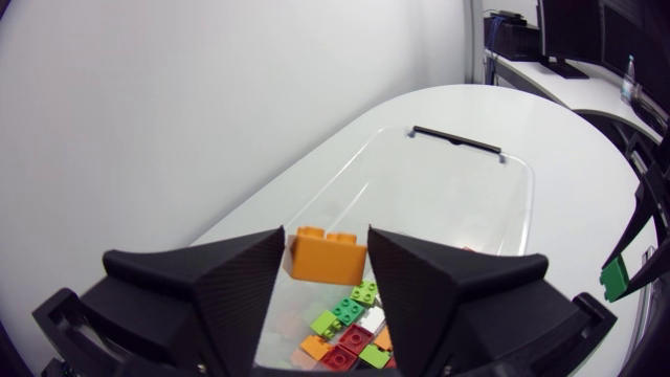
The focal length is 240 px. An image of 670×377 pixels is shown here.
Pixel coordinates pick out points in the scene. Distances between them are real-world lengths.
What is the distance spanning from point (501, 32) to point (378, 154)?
1.170 meters

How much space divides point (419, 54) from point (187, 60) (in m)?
0.801

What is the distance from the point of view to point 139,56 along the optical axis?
0.261 meters

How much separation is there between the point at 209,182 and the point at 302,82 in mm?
296

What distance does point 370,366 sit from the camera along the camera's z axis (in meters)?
0.195

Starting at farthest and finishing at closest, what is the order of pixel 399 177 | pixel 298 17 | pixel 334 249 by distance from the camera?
pixel 298 17
pixel 399 177
pixel 334 249

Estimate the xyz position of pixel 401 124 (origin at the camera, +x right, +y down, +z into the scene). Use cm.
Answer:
(19.9, -12.2, 59.1)

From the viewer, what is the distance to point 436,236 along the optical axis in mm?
331

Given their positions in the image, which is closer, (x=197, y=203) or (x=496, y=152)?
(x=496, y=152)

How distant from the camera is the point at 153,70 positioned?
289 mm

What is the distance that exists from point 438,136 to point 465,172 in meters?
0.052

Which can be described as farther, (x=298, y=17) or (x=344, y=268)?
(x=298, y=17)

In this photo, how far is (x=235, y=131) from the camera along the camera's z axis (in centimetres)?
44.4

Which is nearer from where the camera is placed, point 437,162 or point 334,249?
point 334,249

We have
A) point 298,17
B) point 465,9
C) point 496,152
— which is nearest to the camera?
point 496,152

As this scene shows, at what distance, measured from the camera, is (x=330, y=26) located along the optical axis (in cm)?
49.6

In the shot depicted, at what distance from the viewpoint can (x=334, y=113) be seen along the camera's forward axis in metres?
0.612

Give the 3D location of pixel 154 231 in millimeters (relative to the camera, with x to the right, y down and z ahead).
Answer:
(-345, 124, 378)

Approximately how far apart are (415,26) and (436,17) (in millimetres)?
217

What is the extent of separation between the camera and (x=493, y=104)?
0.573 meters

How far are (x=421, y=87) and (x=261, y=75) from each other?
27.42 inches

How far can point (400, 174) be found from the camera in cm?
30.1

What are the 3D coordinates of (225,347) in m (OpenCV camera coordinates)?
(-0.028, 0.049, 0.048)
